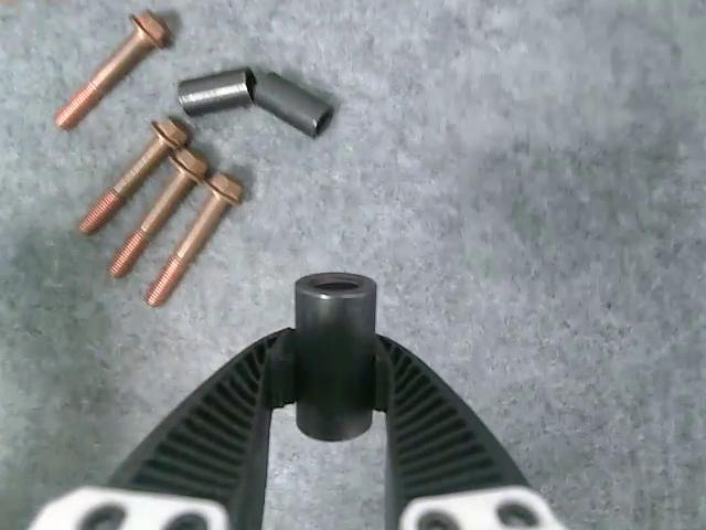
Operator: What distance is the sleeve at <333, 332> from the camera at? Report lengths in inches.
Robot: 4.5 in
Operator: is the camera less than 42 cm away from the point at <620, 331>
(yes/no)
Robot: yes
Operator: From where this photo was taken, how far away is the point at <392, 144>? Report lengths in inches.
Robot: 9.3 in
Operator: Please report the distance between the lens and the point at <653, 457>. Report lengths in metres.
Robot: 0.217 m
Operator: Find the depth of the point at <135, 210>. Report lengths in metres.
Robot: 0.253 m
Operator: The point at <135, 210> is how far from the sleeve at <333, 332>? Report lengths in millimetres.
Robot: 182 mm
